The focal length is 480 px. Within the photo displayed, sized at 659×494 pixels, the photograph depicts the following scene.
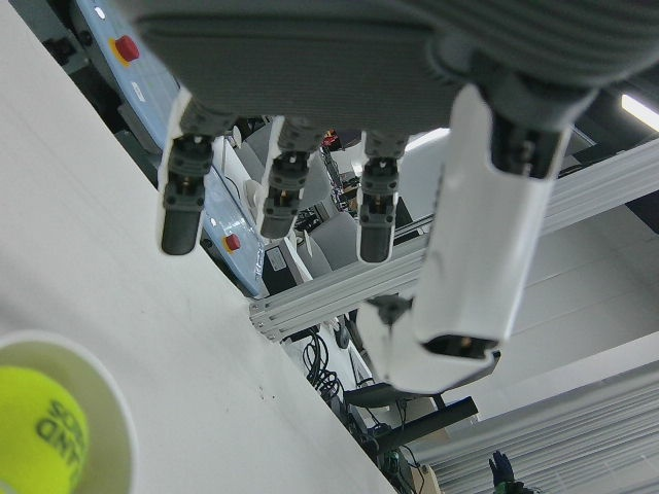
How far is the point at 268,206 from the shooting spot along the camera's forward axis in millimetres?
227

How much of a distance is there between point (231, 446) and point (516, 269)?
1.450ft

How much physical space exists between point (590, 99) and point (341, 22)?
3.8 cm

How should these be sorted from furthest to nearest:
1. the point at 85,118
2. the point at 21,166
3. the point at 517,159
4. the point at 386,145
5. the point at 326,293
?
the point at 326,293
the point at 85,118
the point at 21,166
the point at 386,145
the point at 517,159

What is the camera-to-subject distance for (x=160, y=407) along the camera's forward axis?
373mm

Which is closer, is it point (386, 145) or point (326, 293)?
point (386, 145)

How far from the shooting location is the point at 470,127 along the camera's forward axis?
75 millimetres

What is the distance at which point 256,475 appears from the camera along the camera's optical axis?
1.595ft

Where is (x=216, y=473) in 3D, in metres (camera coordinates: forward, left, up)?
(0.413, 0.099, -0.199)

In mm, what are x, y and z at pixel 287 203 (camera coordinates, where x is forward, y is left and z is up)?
(226, 21, 20)

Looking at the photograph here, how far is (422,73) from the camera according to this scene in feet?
0.26

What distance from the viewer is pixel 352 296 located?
0.68 m

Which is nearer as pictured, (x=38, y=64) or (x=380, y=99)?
(x=380, y=99)

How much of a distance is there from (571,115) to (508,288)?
30 mm

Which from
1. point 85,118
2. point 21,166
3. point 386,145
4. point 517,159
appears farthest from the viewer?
point 85,118

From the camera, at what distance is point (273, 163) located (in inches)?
8.50

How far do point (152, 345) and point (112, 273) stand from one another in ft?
0.23

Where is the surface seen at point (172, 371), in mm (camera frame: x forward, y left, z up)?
(415, 138, -110)

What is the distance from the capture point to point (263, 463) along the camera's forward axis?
0.51 meters

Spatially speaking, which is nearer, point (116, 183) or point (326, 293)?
point (116, 183)

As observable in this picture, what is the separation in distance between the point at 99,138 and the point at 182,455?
30.7 cm

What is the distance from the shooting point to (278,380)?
2.261ft
